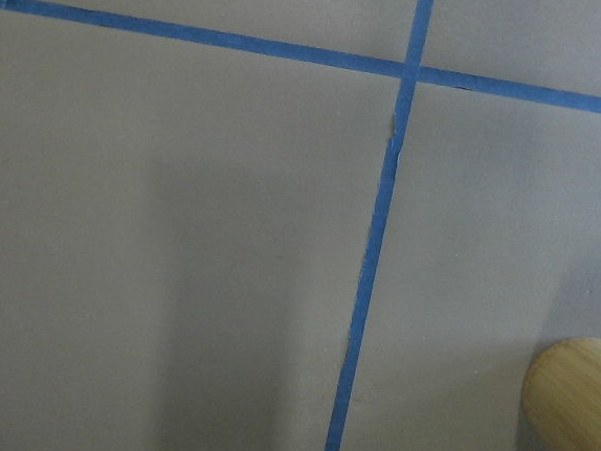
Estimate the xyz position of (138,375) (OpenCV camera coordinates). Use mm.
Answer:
(-116, 107, 348)

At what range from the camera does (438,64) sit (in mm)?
318

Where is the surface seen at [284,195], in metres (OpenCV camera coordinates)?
(-0.011, -0.021, 0.332)

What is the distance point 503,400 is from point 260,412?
16.8cm

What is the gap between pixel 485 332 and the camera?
323 millimetres

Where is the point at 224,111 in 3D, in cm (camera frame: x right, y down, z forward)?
(-5.2, -7.8, 33.4)

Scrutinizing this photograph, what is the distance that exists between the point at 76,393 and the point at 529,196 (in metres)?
0.346

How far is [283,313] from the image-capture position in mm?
336

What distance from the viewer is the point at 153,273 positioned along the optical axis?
13.54 inches

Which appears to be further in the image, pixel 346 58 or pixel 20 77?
pixel 20 77

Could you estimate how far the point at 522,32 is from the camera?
0.312 metres

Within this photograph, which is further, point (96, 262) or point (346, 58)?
point (96, 262)

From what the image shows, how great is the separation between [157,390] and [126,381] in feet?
0.078

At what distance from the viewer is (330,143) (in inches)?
12.90

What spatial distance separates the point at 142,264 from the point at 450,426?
242 millimetres

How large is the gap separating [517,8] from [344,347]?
252mm

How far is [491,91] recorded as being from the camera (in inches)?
12.43

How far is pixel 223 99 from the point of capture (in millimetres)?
334

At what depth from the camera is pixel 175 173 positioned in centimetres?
33.9

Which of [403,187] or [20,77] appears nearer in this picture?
[403,187]

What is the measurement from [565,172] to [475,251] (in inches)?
3.06
